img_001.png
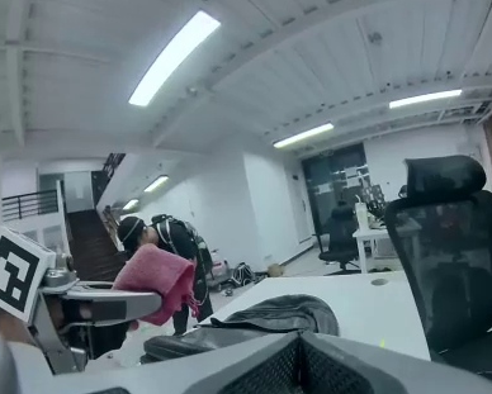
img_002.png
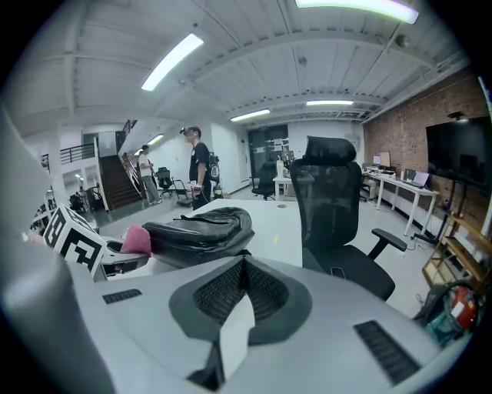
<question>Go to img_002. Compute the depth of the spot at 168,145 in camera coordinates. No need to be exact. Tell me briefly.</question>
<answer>Roughly 12 feet.</answer>
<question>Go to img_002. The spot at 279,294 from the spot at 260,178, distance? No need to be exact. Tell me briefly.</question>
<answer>~9 feet</answer>
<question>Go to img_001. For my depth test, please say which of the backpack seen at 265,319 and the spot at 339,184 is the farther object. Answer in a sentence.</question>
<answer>I'd go with the spot at 339,184.</answer>
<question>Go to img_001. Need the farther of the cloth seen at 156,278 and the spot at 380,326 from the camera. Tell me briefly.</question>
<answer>Probably the spot at 380,326.</answer>
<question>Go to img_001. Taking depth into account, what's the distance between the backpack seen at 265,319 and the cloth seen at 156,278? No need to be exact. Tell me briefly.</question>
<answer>1 foot or so.</answer>
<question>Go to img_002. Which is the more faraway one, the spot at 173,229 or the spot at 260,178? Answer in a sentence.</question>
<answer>The spot at 260,178 is deeper.</answer>
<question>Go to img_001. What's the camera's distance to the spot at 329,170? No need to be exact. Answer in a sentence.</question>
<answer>I'd estimate 15 feet.</answer>
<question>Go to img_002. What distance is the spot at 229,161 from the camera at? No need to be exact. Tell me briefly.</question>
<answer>Around 13 feet.</answer>
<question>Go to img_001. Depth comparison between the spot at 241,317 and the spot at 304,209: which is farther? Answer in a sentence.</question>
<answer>I'd go with the spot at 304,209.</answer>
